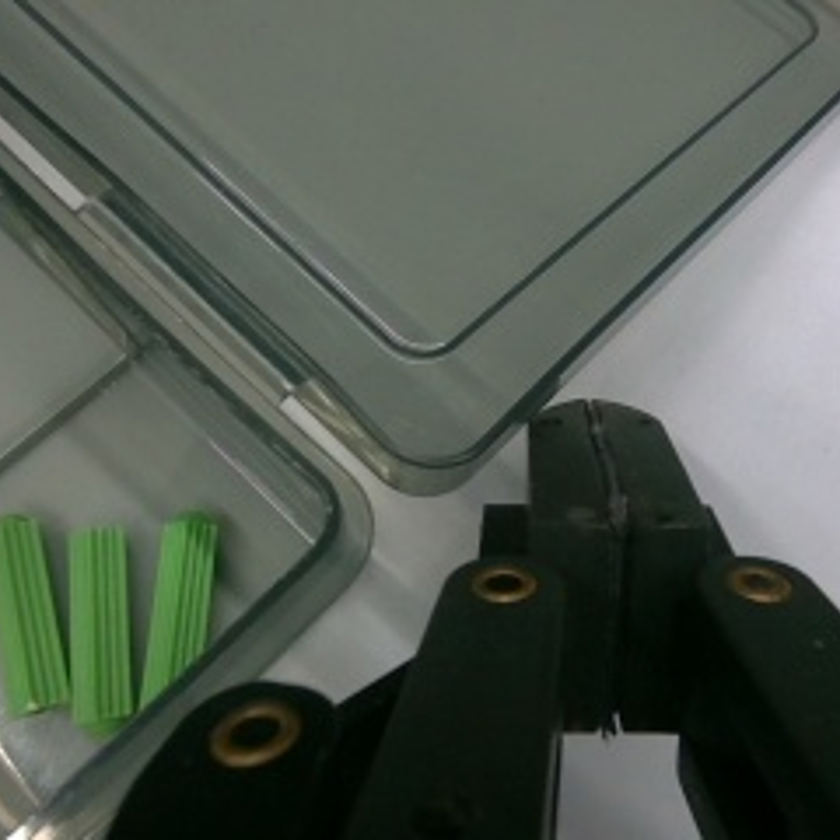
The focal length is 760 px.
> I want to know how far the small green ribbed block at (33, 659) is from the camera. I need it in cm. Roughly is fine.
around 9 centimeters
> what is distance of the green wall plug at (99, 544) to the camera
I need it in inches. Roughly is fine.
around 4 inches
